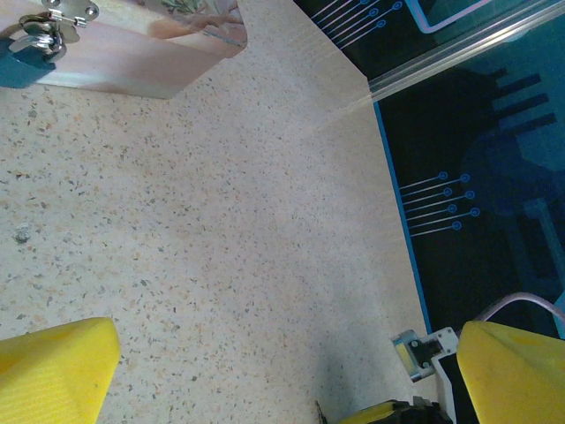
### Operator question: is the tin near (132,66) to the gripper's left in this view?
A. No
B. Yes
B

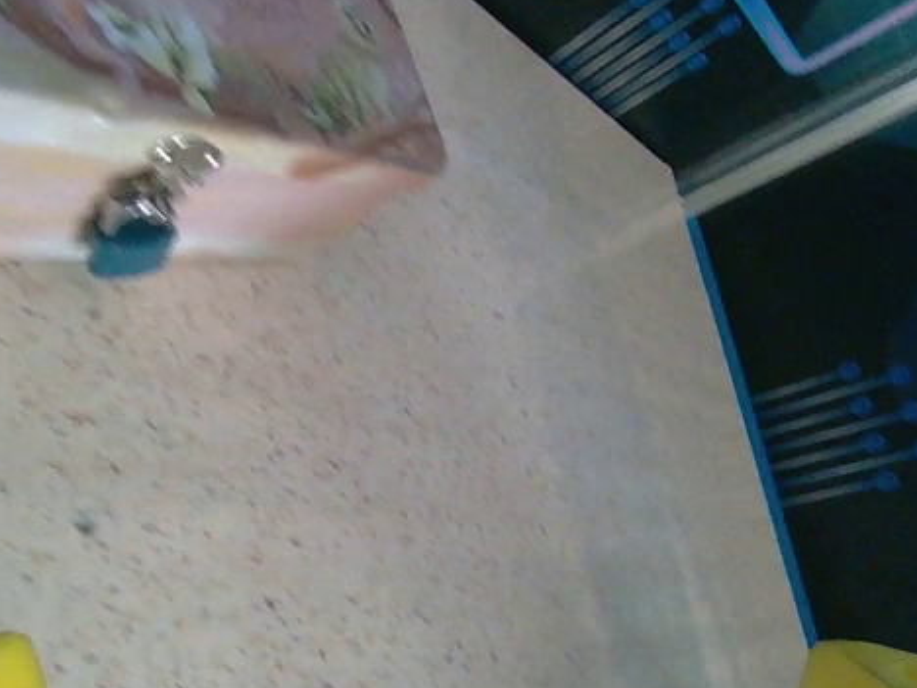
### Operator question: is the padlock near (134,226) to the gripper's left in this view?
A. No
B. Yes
B

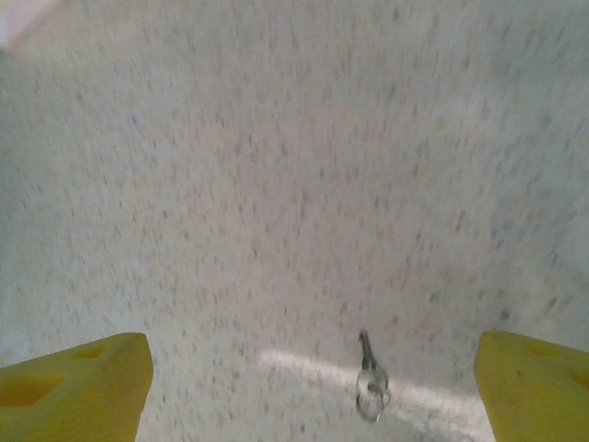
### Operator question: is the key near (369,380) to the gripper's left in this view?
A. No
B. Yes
A

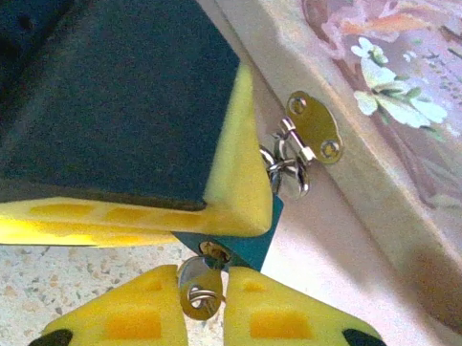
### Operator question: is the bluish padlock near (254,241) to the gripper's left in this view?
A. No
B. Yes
A

